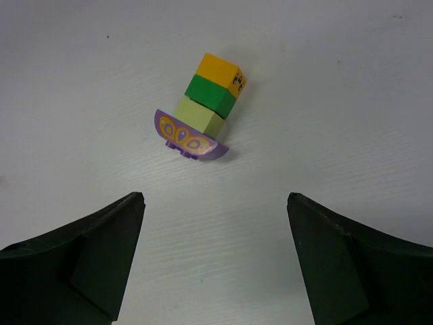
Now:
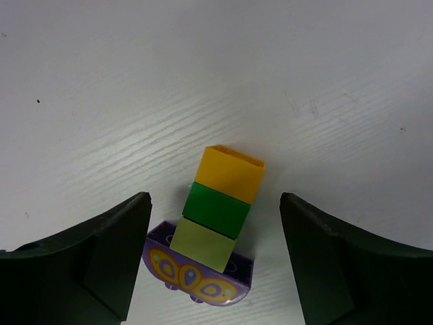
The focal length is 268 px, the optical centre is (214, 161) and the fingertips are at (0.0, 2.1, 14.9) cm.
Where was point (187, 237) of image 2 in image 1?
[184, 109]
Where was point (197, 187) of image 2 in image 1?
[196, 77]
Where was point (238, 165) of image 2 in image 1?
[222, 64]
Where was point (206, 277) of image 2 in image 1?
[192, 135]
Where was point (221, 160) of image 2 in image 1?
[212, 61]
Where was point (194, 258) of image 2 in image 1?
[186, 123]
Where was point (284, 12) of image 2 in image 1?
out of view
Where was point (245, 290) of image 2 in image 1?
[215, 144]
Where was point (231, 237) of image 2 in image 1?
[212, 109]
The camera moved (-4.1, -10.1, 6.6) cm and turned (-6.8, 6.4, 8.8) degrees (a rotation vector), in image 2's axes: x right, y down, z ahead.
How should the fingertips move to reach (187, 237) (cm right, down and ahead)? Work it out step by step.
Same point in image 1: (184, 109)
Lens distortion: small
Corrected for the turn = (184, 109) rotated by (6.8, -6.4, -8.8) degrees = (141, 82)
Shift in y = 82 − 237 = -155 px
Pixels from centre = 82 − 161 = -79 px
Depth = (focal length × move down − pixels from centre × move ahead) ÷ shift = (268 × (-10.1) − (-79) × 6.6) ÷ (-155) = (-2706.8 − (-521.4)) ÷ (-155) = -2185.4 ÷ (-155) = 14.1 cm
Right of the camera = (x − centre x) × depth ÷ focal length = (187 − 214) × 14.1 ÷ 268 = -1.4 cm
Down from the camera = (y − centre y) × depth ÷ focal length = (237 − 161) × 14.1 ÷ 268 = 4.0 cm
Offset = (right, down, depth) − fingertips = (-1.4, 4.0, 14.1) − (0.0, 2.1, 14.9) = (-1.4, 1.9, -0.8) cm
Between the fingers? yes
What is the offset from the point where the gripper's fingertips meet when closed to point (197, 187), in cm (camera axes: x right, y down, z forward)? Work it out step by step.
Same point in image 1: (196, 77)
Lens distortion: small
Corrected for the turn = (196, 77) rotated by (6.8, -6.4, -8.8) degrees = (148, 45)
Shift in y = 45 − 187 = -142 px
Pixels from centre = 45 − 161 = -116 px
Depth = (focal length × move down − pixels from centre × move ahead) ÷ shift = (268 × (-10.1) − (-116) × 6.6) ÷ (-142) = (-2706.8 − (-765.6)) ÷ (-142) = -1941.2 ÷ (-142) = 13.7 cm
Right of the camera = (x − centre x) × depth ÷ focal length = (197 − 214) × 13.7 ÷ 268 = -0.9 cm
Down from the camera = (y − centre y) × depth ÷ focal length = (187 − 161) × 13.7 ÷ 268 = 1.3 cm
Offset = (right, down, depth) − fingertips = (-0.9, 1.3, 13.7) − (0.0, 2.1, 14.9) = (-0.9, -0.8, -1.2) cm
Between the fingers? maybe
